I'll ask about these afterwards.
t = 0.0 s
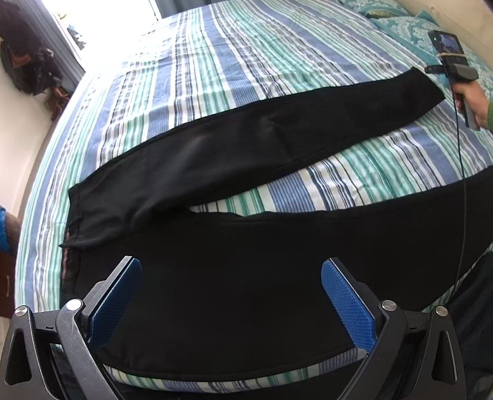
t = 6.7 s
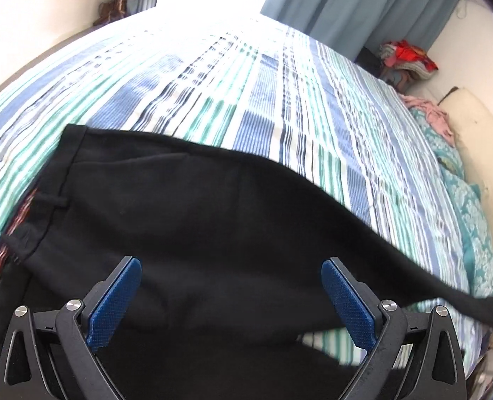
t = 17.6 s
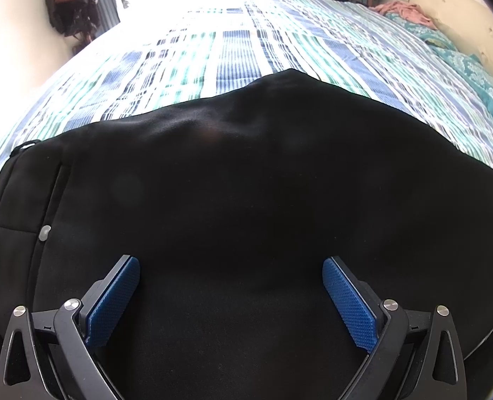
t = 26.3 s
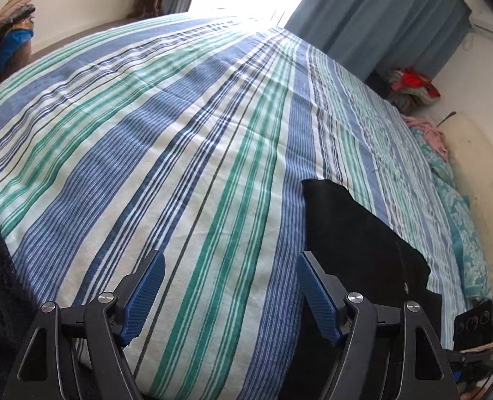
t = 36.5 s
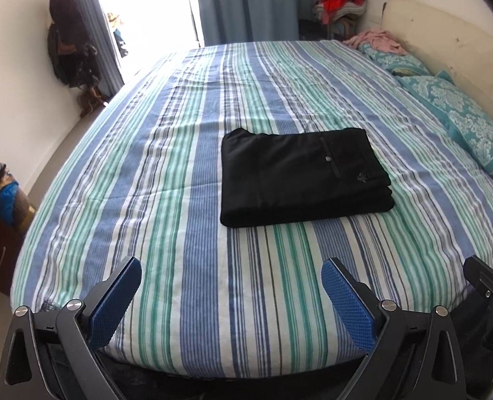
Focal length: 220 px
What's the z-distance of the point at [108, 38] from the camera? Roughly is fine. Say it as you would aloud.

one thousand six hundred forty-seven millimetres

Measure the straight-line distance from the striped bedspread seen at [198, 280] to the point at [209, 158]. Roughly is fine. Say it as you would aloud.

two hundred eighty-three millimetres

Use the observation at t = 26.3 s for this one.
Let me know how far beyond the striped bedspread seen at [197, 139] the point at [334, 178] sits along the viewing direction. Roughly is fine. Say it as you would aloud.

ninety-two millimetres

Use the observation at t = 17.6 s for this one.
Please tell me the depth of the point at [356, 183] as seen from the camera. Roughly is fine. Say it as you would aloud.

one hundred twenty-eight millimetres

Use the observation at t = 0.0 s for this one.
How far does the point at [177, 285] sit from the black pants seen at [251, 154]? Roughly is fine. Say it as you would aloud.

two hundred thirty millimetres

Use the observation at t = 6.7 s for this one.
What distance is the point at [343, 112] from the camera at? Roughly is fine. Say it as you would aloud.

five hundred forty-three millimetres

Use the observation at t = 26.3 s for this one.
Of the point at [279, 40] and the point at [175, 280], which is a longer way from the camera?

the point at [279, 40]

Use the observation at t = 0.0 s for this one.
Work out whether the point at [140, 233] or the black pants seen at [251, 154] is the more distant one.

the black pants seen at [251, 154]

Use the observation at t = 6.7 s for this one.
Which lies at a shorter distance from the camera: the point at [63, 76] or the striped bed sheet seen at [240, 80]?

the point at [63, 76]

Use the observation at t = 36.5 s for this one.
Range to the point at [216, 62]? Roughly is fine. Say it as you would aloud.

one thousand thirteen millimetres

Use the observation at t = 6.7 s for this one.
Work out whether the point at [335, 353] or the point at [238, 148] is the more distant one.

the point at [238, 148]

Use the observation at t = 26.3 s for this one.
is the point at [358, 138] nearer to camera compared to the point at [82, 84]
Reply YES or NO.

NO

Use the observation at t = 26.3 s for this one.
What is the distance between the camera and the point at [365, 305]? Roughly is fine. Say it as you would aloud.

sixty-eight millimetres

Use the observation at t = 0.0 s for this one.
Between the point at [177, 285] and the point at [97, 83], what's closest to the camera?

the point at [177, 285]

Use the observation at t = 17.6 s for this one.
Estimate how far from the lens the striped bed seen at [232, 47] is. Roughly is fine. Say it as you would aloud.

two hundred ninety-six millimetres

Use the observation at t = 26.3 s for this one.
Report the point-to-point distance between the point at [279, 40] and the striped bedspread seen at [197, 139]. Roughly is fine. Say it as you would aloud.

one thousand four millimetres

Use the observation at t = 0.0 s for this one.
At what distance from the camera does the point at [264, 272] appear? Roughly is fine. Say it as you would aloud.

two hundred fifty-five millimetres

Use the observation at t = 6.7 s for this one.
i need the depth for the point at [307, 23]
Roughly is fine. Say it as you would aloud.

one thousand five hundred twenty-six millimetres

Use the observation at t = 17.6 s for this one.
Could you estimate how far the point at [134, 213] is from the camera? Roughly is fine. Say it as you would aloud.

one hundred twelve millimetres

